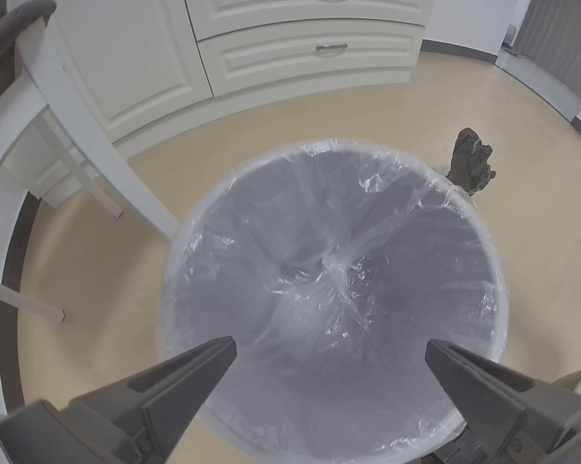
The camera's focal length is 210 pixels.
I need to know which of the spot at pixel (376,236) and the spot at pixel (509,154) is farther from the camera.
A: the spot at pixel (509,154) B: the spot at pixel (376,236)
A

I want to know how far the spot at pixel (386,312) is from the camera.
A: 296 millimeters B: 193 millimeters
B

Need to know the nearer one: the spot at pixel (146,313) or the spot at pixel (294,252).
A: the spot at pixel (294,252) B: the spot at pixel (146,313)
A

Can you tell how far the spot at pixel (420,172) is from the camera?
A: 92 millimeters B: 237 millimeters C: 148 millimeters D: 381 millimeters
C

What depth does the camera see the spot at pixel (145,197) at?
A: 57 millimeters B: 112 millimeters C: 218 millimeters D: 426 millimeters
C

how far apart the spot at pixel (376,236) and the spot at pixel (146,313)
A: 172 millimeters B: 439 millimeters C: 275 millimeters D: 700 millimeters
B

